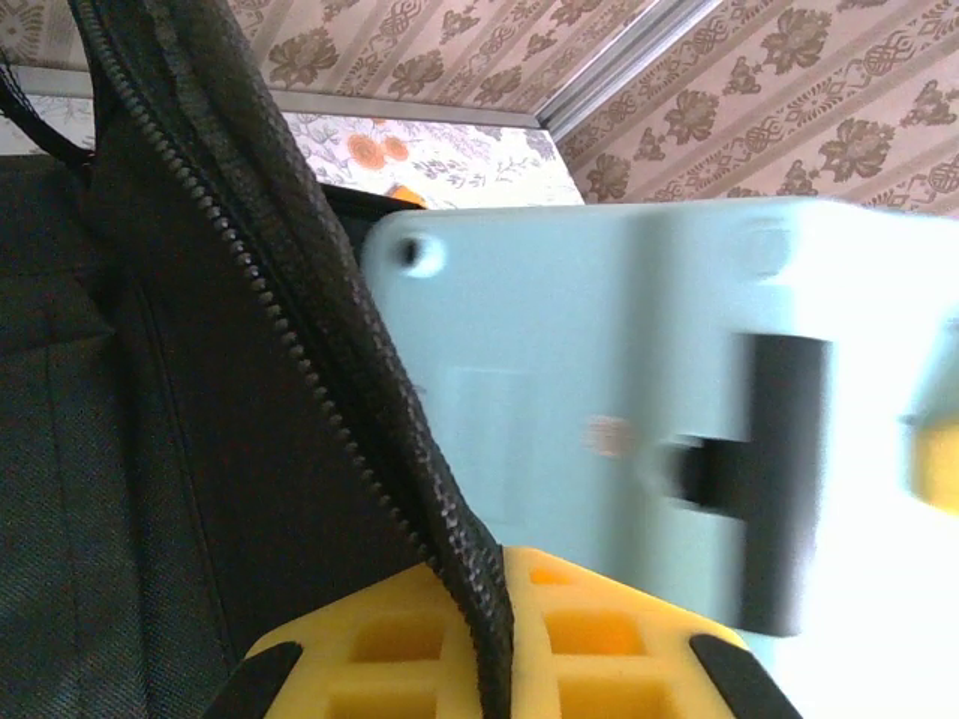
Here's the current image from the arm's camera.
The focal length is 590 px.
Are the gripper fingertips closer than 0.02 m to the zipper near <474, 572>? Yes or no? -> no
